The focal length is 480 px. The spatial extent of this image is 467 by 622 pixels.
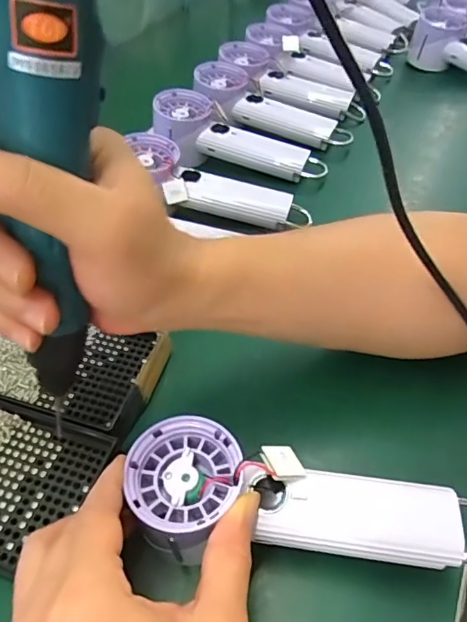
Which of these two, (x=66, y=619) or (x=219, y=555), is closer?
(x=66, y=619)

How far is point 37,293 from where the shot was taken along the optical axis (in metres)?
0.21

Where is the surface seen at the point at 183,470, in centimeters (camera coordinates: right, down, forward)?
(-2.7, 8.7, 26.4)

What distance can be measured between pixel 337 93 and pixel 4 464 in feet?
1.81

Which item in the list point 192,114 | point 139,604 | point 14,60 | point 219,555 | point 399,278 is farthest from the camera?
point 192,114

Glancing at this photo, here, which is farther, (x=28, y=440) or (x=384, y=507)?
(x=28, y=440)

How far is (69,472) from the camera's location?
0.30 metres

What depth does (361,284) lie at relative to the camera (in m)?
0.28

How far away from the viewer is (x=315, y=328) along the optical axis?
0.29 meters

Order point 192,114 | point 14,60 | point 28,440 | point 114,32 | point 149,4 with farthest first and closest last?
point 114,32 > point 149,4 > point 192,114 > point 28,440 > point 14,60

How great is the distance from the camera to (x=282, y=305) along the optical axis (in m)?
0.27

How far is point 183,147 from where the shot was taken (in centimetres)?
52.7

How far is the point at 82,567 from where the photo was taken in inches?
7.50

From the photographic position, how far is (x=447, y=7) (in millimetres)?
700

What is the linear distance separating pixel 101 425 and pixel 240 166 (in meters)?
0.33

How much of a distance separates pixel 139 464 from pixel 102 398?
0.08 metres

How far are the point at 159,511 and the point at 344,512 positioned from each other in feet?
0.32

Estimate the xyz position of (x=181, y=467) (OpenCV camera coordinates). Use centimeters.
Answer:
(-2.9, 8.6, 26.5)

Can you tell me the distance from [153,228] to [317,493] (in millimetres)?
163

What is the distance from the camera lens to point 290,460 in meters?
0.27

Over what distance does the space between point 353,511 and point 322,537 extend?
0.071 feet

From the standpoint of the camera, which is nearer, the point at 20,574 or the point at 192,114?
the point at 20,574

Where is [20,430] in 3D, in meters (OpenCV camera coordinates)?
(-0.141, 0.079, 0.320)
